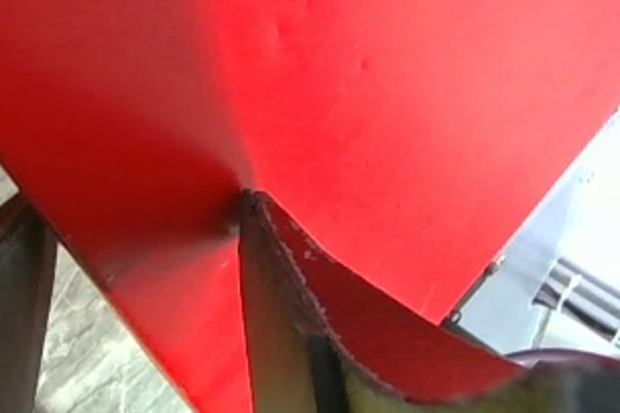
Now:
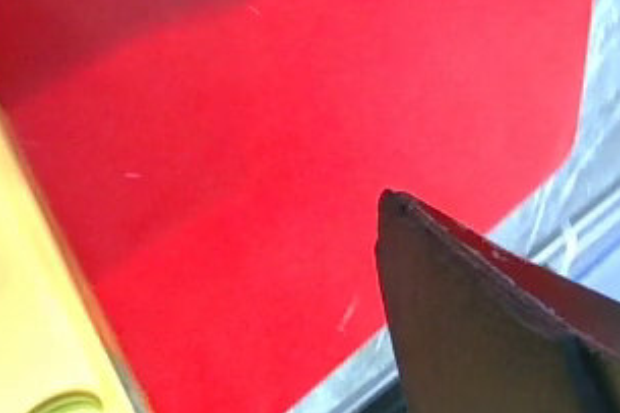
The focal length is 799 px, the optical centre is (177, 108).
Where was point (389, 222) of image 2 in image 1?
on the gripper
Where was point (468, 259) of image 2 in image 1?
on the gripper
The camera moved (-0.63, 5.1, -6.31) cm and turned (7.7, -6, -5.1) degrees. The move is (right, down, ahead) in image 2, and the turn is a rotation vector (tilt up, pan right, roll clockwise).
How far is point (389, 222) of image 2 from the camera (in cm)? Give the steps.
In image 1: it moves with the camera, so can't triangulate
Depth by eye ≈ 14.1 cm
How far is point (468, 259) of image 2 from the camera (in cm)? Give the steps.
In image 1: it moves with the camera, so can't triangulate
Depth by eye ≈ 10.6 cm
